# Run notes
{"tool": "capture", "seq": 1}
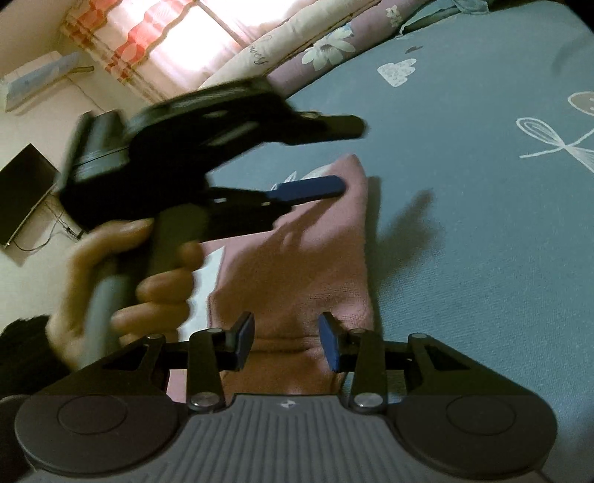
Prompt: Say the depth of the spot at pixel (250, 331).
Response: 12.8 cm.

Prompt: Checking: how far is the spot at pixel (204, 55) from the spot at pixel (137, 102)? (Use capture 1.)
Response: 84.5 cm.

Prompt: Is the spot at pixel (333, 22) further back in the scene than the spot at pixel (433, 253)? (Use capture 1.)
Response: Yes.

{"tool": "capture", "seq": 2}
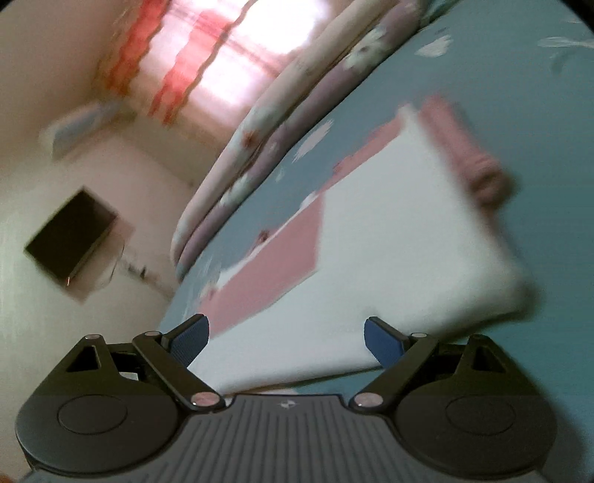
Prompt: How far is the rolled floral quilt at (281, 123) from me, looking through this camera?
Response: 85.3 cm.

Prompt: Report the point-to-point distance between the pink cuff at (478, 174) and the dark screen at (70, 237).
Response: 218.2 cm.

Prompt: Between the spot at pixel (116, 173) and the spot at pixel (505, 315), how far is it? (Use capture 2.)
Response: 273.6 cm.

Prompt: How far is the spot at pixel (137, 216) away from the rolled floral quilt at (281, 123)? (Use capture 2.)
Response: 176.5 cm.

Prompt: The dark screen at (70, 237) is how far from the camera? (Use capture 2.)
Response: 150.8 cm.

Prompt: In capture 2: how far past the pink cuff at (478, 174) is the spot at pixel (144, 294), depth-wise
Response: 168.3 cm.

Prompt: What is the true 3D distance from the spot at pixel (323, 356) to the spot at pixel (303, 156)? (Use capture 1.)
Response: 28.4 cm.

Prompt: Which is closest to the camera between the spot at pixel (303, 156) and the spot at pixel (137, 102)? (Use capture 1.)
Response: The spot at pixel (303, 156).

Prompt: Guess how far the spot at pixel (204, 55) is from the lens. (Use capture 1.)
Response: 175.8 cm.

